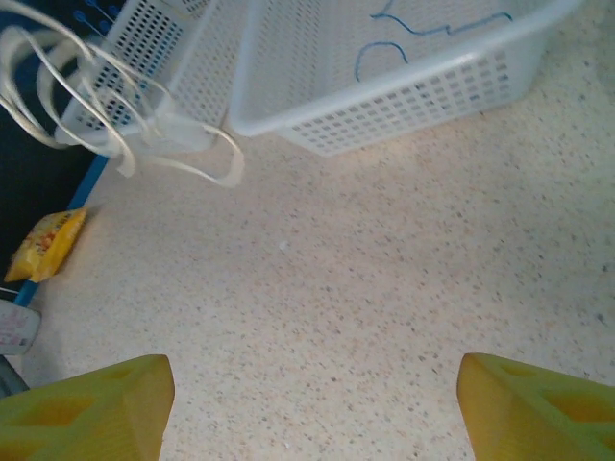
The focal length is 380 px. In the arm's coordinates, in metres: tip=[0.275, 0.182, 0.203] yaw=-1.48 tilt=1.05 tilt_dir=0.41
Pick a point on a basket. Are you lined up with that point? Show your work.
Basket: at (384, 107)
Going straight down, the gripper lands at: (462, 415)
Error right in the image ≈ -0.002 m
Error up in the image ≈ 0.211 m
Image right, in the arm's axes = (cos(yaw), sin(yaw)) = (cos(-1.48), sin(-1.48)) = (0.091, -0.996)
Image up, in the arm's axes = (-sin(yaw), cos(yaw)) = (0.996, 0.091)
Move = error right · image right + error up · image up = -0.002 · (0.091, -0.996) + 0.211 · (0.996, 0.091) = (0.210, 0.021) m
Target = tip + move = (0.275, 0.182) + (0.210, 0.021) = (0.485, 0.203) m
Length of the move = √(0.210² + 0.021²) = 0.211 m
Lined up (within 0.02 m)? 0.211 ≥ 0.02, so no
